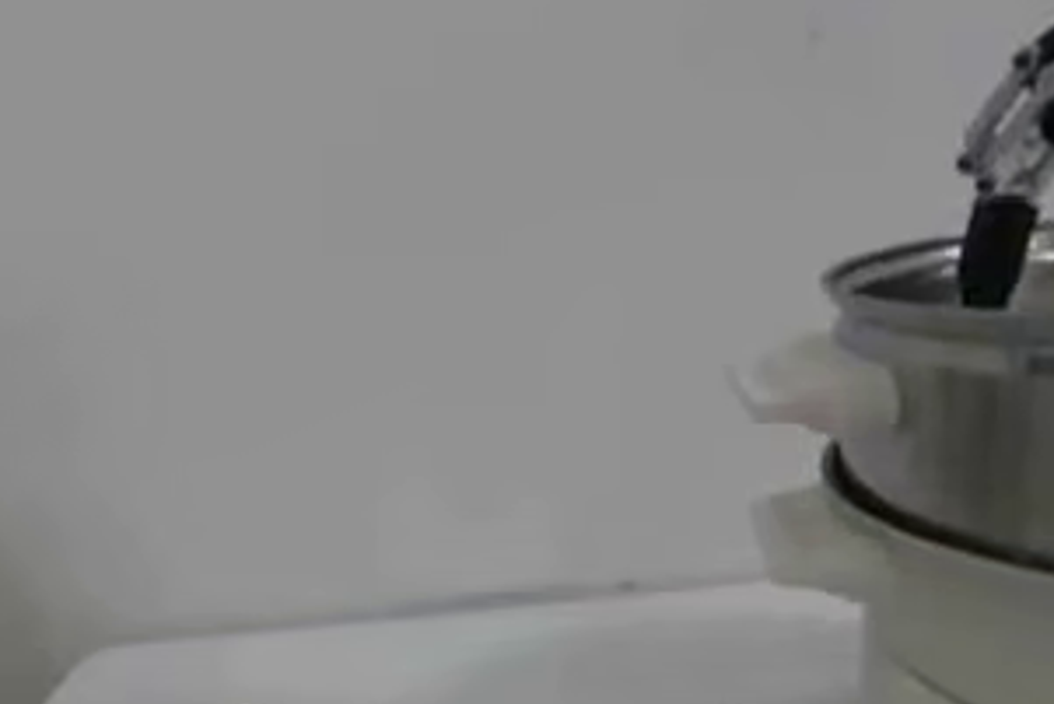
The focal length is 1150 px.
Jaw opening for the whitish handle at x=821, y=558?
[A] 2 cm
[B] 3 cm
B
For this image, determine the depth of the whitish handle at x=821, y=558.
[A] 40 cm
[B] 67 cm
A
